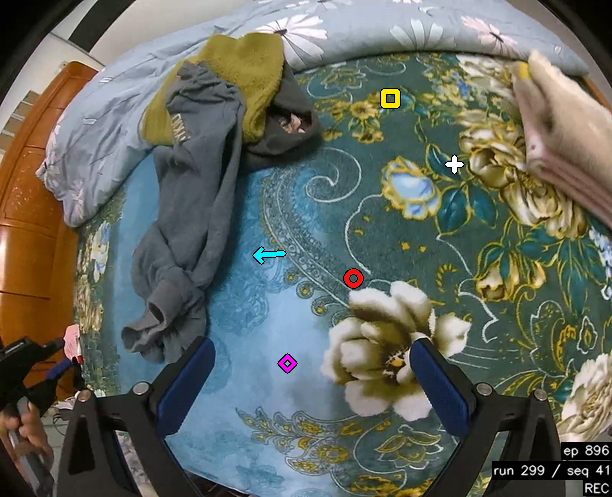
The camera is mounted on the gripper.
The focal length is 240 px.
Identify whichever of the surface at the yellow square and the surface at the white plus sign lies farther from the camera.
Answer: the surface at the yellow square
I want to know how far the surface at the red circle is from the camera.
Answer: 10.4 in
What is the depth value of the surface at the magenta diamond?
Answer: 10.7 in
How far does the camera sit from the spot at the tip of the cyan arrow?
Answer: 12.4 in
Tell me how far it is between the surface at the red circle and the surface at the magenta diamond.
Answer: 5.1 in
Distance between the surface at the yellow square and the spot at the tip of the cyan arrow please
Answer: 11.9 in
